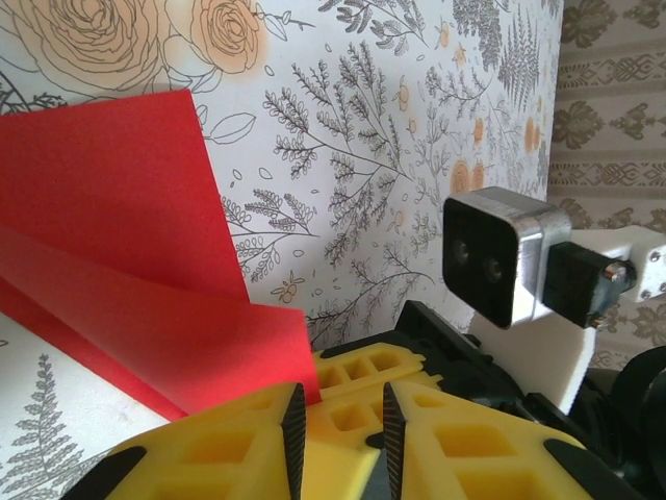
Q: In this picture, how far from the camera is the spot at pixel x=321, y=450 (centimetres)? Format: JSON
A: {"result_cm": 12.0}
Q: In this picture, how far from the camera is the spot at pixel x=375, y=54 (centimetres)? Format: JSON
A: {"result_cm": 19.8}
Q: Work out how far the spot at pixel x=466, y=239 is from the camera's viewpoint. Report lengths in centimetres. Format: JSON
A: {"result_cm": 14.5}
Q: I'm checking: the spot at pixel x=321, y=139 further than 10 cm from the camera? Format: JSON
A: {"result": true}
